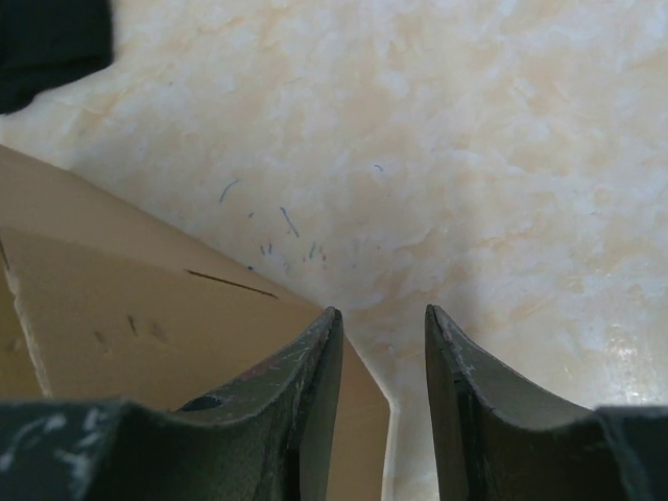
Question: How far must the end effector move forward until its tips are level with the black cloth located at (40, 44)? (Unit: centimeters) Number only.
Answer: 29.5

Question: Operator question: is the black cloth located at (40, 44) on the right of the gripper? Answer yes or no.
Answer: no

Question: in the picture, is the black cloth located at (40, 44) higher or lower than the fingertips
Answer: higher

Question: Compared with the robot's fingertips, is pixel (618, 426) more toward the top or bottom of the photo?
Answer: bottom

